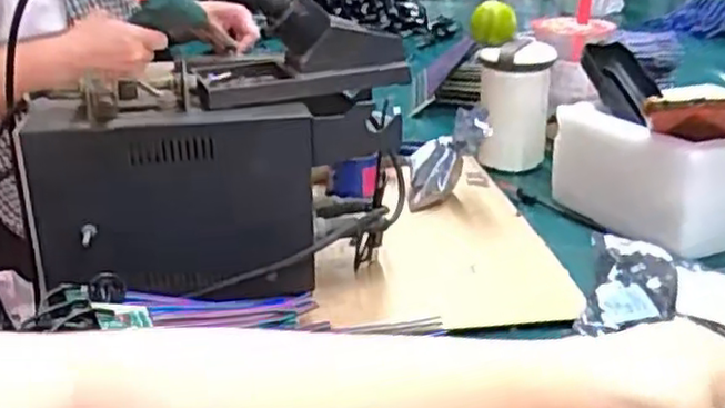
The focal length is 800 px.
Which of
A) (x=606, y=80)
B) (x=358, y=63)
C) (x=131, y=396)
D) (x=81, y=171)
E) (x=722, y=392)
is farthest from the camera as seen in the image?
(x=606, y=80)

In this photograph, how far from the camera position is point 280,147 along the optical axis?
1.753ft

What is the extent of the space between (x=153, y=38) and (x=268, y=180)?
49.6 cm

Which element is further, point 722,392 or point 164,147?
point 164,147

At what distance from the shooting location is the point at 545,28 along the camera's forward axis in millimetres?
867

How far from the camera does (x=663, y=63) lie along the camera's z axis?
3.311 ft

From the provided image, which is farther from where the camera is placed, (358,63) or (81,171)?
(358,63)

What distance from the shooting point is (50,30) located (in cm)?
100.5

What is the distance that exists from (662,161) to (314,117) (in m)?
0.271

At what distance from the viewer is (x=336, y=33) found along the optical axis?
578mm

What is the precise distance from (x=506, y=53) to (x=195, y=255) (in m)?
0.384

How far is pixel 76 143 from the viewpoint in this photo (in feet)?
1.651

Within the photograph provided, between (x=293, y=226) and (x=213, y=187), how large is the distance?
0.200 ft

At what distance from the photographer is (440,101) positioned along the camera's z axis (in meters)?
1.014

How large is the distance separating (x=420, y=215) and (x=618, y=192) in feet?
0.565

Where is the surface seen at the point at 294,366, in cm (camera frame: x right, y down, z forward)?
(-2.5, 6.0, 29.5)

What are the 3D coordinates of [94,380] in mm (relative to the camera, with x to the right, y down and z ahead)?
(-84, 55, 253)

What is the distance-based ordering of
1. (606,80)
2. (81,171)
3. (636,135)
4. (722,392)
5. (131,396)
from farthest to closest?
1. (606,80)
2. (636,135)
3. (81,171)
4. (722,392)
5. (131,396)

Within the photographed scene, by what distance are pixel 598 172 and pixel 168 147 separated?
352 millimetres

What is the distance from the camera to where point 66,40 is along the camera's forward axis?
0.941 metres

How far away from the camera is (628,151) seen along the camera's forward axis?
0.635 metres

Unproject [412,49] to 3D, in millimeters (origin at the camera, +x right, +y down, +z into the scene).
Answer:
(84, -259, 1353)

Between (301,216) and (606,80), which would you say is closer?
(301,216)
